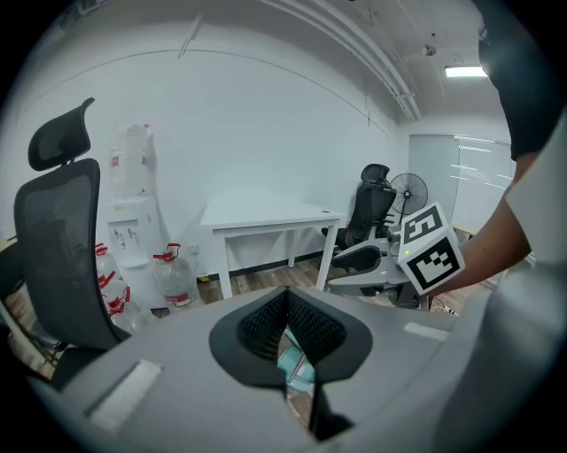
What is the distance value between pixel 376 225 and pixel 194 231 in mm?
1563

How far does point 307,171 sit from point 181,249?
1375 mm

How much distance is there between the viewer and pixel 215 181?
3.110 feet

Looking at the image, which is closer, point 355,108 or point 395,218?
point 355,108

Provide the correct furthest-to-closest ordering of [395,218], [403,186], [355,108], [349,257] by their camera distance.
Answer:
[395,218] → [403,186] → [355,108] → [349,257]

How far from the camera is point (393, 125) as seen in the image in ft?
6.10

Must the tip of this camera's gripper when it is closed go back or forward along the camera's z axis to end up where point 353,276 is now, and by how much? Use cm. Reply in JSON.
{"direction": "forward", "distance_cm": 6.9}

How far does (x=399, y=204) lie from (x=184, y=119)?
3180 millimetres

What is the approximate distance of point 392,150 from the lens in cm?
200.2

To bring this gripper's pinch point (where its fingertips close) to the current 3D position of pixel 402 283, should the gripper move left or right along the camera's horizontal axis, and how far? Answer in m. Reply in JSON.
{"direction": "right", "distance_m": 0.138}

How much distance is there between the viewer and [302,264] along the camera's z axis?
1.56 m

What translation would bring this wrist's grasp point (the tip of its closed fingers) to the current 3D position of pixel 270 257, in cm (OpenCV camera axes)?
(-15.1, 28.4, 128.0)

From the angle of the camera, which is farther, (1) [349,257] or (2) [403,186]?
(2) [403,186]

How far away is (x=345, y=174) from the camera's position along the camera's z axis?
60.66 inches

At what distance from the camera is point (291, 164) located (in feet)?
3.90

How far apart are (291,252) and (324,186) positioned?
0.83 meters

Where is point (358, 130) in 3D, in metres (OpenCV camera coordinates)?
(1.002, -1.285, 1.450)

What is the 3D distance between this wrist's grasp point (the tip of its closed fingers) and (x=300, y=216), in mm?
639

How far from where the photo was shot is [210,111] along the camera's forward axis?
29.34 inches

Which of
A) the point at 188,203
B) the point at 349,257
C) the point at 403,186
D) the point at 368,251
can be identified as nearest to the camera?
the point at 368,251

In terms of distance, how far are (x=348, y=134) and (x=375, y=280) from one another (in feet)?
6.11

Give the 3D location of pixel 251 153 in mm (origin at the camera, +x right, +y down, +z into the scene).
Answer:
(-269, -589, 1002)

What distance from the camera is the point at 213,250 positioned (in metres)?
1.09

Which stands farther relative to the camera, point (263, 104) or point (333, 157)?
point (333, 157)

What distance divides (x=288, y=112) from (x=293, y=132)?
19.2 cm

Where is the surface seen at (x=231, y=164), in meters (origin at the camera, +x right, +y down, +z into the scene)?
(-0.413, -0.483, 0.962)

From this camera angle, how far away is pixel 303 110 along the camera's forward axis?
1061mm
